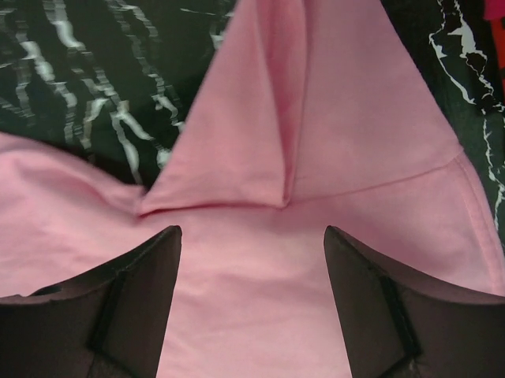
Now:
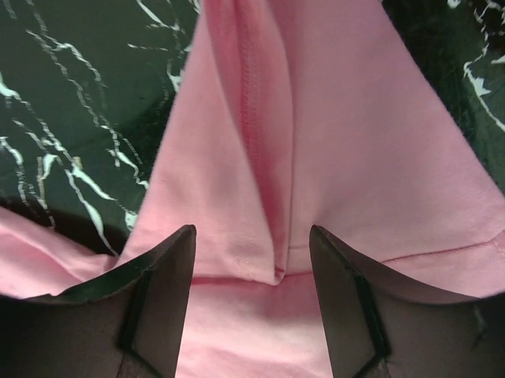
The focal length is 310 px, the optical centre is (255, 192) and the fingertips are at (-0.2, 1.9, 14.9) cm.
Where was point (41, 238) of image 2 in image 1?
[84, 171]
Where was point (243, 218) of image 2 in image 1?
[260, 150]
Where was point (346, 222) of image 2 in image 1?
[341, 156]
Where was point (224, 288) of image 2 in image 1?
[239, 210]
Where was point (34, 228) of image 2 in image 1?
[79, 163]
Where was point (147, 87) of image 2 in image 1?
[192, 44]
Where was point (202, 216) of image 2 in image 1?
[226, 149]
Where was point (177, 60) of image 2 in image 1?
[219, 22]
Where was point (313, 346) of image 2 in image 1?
[309, 256]
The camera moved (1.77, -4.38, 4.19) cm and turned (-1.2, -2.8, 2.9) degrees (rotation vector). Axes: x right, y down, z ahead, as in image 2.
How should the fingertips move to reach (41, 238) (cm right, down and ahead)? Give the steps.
Same point in image 1: (84, 171)
Lens distortion: small
Without the rotation = (84, 171) rotated by (1.2, 2.8, -2.9) degrees = (102, 173)
Parallax in y = 173 - 238 = -65 px
Pixels from centre = 173 - 192 = -19 px
Depth = (focal length * move down - pixels from centre * move ahead) / parallax = (310 * (-4.38) - (-19) * 4.19) / (-65) = (-1357.8 - (-79.61)) / (-65) = -1278.19 / (-65) = 19.7 cm
Right of the camera: about -13.8 cm
Down from the camera: about 3.0 cm
Offset = (right, down, depth) - fingertips = (-13.8, 3.0, 19.7) - (-0.2, 1.9, 14.9) = (-13.6, 1.1, 4.8) cm
Would the fingertips close on that exact spot? no
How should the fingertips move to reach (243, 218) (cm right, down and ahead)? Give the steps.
Same point in image 1: (260, 150)
Lens distortion: small
Without the rotation = (260, 150) rotated by (1.2, 2.8, -2.9) degrees = (273, 143)
Parallax in y = 143 - 218 = -75 px
Pixels from centre = 143 - 192 = -49 px
Depth = (focal length * move down - pixels from centre * move ahead) / parallax = (310 * (-4.38) - (-49) * 4.19) / (-75) = (-1357.8 - (-205.31)) / (-75) = -1152.49 / (-75) = 15.4 cm
Right of the camera = (x - centre x) * depth / focal length = (243 - 255) * 15.4 / 310 = -0.6 cm
Down from the camera = (y - centre y) * depth / focal length = (218 - 192) * 15.4 / 310 = 1.3 cm
Offset = (right, down, depth) - fingertips = (-0.6, 1.3, 15.4) - (-0.2, 1.9, 14.9) = (-0.4, -0.6, 0.5) cm
Would the fingertips close on that exact spot? maybe
